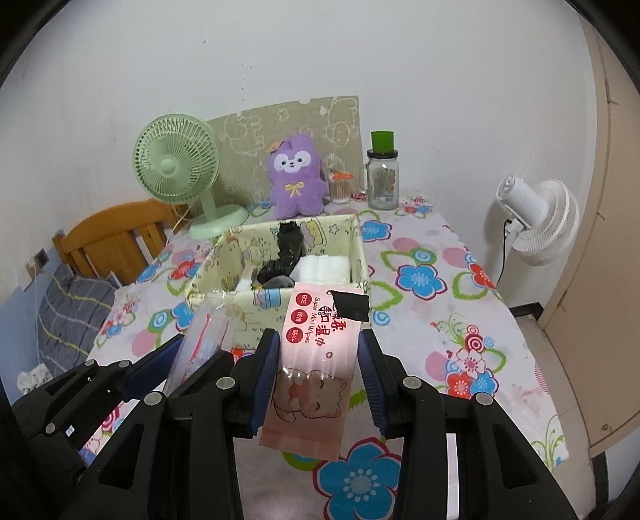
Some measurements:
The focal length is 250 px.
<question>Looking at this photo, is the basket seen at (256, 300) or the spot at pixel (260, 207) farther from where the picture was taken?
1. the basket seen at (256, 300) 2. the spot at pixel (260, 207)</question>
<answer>2.</answer>
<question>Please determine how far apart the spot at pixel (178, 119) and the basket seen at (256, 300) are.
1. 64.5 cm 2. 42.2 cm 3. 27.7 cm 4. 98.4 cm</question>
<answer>2.</answer>
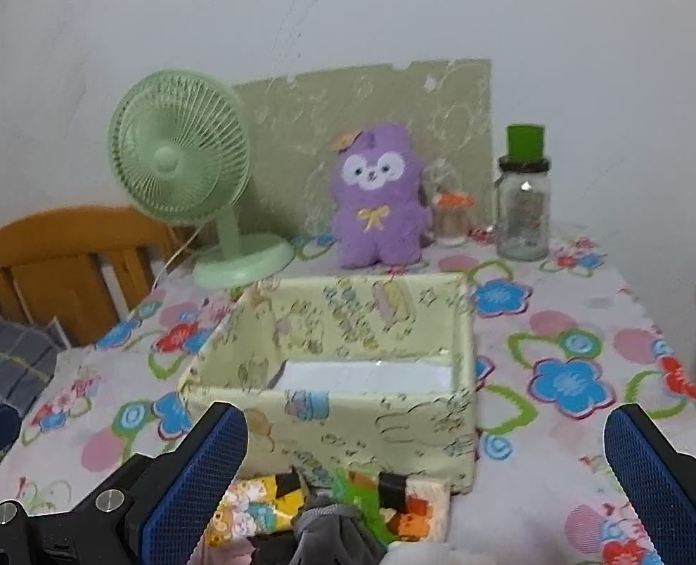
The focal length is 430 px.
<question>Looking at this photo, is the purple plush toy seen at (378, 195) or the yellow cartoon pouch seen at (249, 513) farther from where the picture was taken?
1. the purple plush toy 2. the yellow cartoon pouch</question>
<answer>1.</answer>
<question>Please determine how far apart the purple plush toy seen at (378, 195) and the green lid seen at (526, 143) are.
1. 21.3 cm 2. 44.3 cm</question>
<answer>1.</answer>
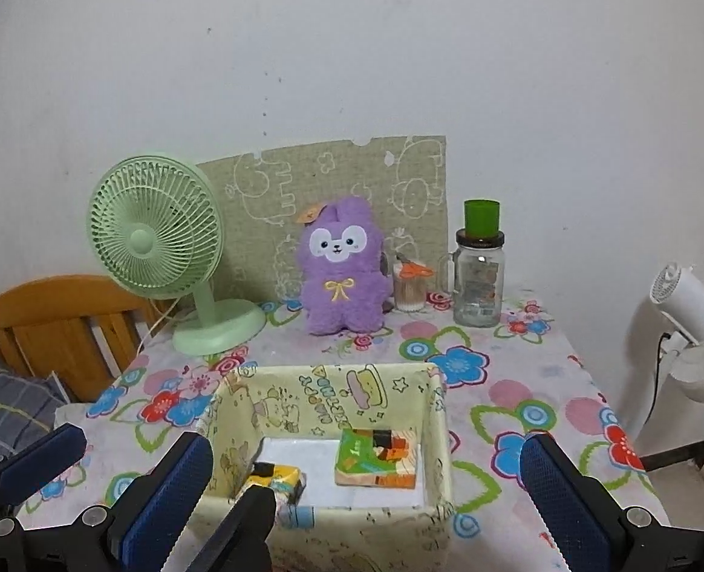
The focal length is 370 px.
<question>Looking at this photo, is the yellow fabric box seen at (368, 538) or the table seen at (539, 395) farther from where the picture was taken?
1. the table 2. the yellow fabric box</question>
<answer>1.</answer>
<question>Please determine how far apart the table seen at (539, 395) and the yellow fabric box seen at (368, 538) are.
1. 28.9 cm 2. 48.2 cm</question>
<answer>1.</answer>
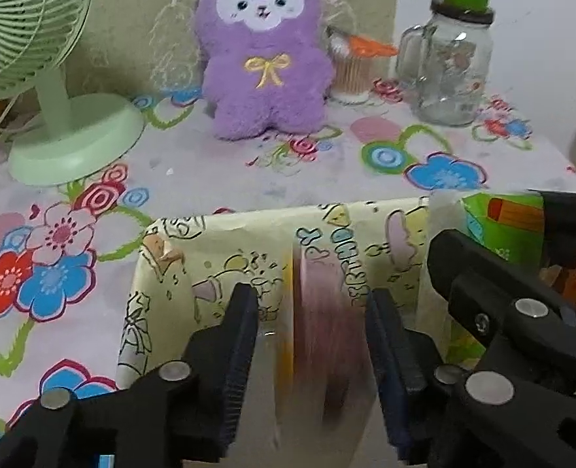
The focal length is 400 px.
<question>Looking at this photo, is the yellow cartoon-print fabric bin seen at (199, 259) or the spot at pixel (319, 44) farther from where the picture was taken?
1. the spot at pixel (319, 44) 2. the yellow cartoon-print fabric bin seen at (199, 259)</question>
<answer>1.</answer>
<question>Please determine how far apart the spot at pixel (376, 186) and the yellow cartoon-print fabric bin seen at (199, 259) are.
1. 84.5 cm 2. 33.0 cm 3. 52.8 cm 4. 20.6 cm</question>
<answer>4.</answer>
